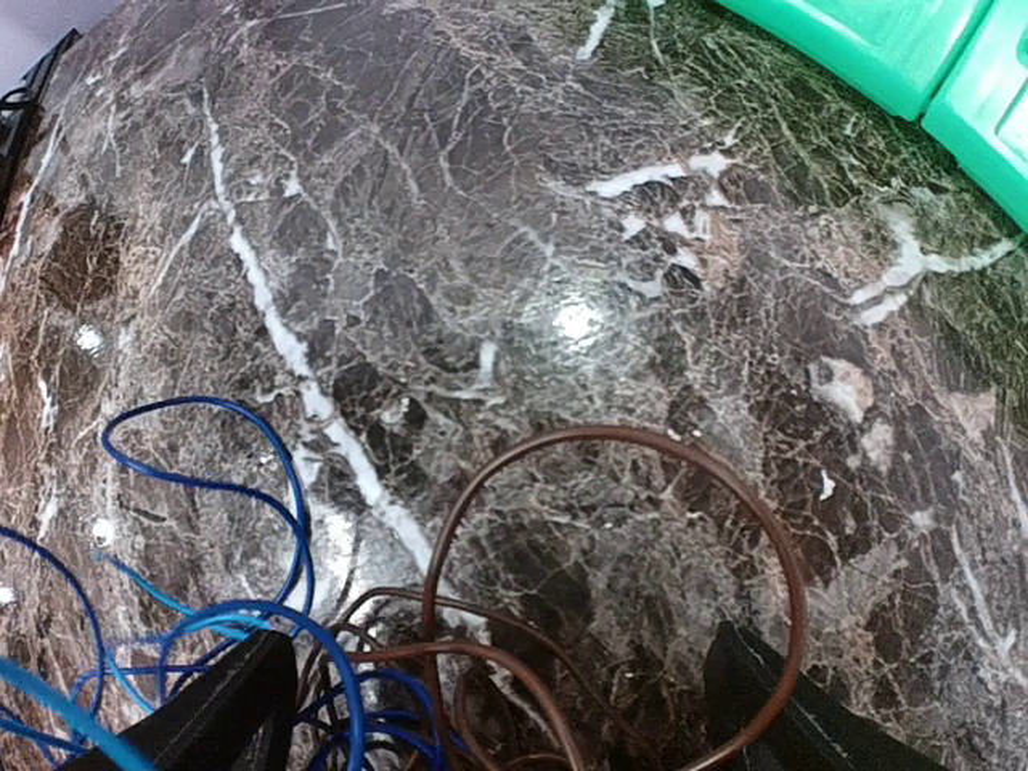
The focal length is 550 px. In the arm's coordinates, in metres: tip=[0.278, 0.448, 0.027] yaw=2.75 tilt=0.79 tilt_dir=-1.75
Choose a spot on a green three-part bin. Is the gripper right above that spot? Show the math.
Green three-part bin: pixel (908, 60)
Where the gripper would land: (510, 658)
Gap right in the image ~ 0.101 m
Gap up in the image ~ 0.115 m
Image right, in the arm's axes = (cos(yaw), sin(yaw)) = (cos(2.75), sin(2.75)) = (-0.924, 0.382)
Image up, in the arm's axes = (-sin(yaw), cos(yaw)) = (-0.382, -0.924)
Move = gap right * image right + gap up * image up = 0.101 * (-0.924, 0.382) + 0.115 * (-0.382, -0.924) = (-0.137, -0.068) m
Target = tip + move = (0.278, 0.448) + (-0.137, -0.068) = (0.141, 0.380) m
Length of the move = sqrt((-0.137)**2 + (-0.068)**2) = 0.153 m
Lined up (within 0.02 m)? 0.153 >= 0.02, so no
